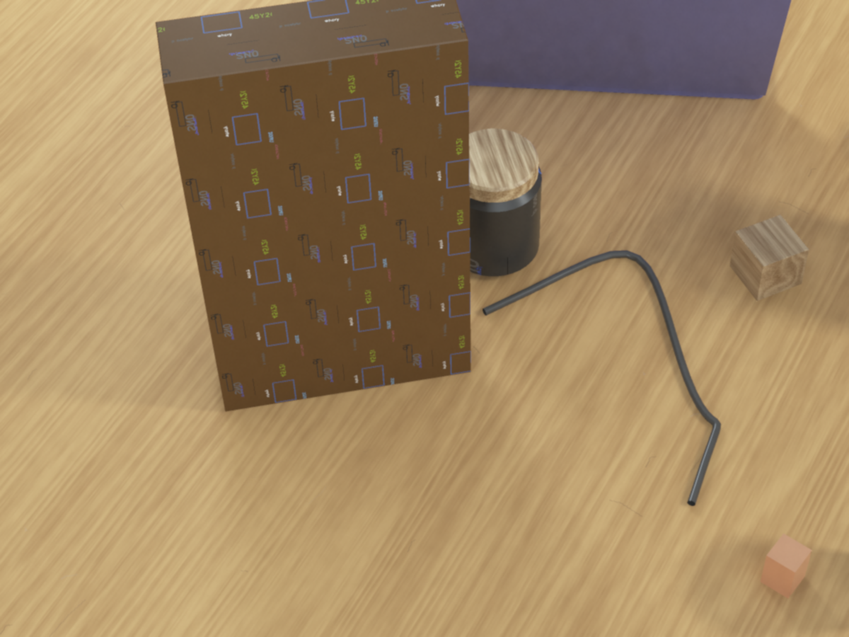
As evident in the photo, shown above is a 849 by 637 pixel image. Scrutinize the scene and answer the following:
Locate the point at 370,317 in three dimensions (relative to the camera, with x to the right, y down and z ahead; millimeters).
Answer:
(-37, -1, 1172)

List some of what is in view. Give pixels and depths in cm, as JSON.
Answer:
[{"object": "laptop", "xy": [625, 45], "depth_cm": 135.1}, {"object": "jar", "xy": [503, 202], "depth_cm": 123.6}]

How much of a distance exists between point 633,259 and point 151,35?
47.9 centimetres

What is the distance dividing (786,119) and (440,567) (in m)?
0.51

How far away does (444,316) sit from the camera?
46.70 inches

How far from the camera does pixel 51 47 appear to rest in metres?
1.48

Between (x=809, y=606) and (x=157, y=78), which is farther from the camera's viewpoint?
(x=157, y=78)

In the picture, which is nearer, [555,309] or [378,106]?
[378,106]

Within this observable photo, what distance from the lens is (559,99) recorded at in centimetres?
142.1

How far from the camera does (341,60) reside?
99.4 cm

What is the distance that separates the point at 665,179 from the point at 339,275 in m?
0.34

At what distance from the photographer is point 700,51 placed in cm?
134.9

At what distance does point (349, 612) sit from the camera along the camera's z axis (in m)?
1.11

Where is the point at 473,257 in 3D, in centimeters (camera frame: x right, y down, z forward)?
(3.7, -4.5, 127.9)

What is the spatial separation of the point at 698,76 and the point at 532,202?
0.747 ft

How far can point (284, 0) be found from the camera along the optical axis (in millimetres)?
1512

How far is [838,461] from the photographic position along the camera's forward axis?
3.876 ft

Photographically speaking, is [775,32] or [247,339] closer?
[247,339]
